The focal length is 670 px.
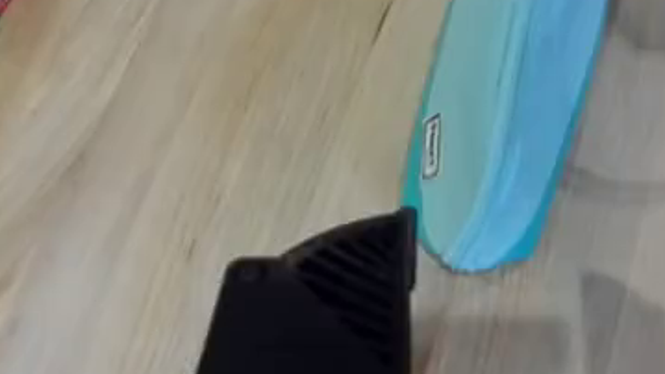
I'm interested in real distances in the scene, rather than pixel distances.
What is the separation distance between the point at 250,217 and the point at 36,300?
0.125 metres

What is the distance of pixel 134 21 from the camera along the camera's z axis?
44.8 centimetres

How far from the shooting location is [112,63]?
1.445 feet

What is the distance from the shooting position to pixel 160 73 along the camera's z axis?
17.08 inches

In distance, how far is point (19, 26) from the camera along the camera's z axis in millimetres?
457

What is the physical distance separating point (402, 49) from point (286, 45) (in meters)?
0.073

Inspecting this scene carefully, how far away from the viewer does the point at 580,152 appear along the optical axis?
0.385 meters

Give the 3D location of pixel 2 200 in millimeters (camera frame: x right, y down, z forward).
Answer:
(-190, 8, 420)

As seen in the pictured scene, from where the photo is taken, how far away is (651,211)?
36.9 cm

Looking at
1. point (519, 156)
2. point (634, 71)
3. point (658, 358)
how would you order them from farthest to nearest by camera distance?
point (634, 71) > point (658, 358) > point (519, 156)

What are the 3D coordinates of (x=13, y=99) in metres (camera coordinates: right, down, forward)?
(-0.192, -0.054, 0.441)

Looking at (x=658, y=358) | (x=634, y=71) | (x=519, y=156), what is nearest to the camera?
(x=519, y=156)

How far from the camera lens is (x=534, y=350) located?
0.353 meters

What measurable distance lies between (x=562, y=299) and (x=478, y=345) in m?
0.053

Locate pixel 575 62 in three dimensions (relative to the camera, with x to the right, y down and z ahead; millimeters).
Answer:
(130, -67, 349)

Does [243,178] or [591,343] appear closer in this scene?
[591,343]

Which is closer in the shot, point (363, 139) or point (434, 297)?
point (434, 297)

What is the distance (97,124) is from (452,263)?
9.16 inches

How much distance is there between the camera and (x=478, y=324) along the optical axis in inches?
14.22

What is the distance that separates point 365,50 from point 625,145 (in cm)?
16.8

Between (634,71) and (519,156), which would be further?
(634,71)

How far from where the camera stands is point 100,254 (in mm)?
401
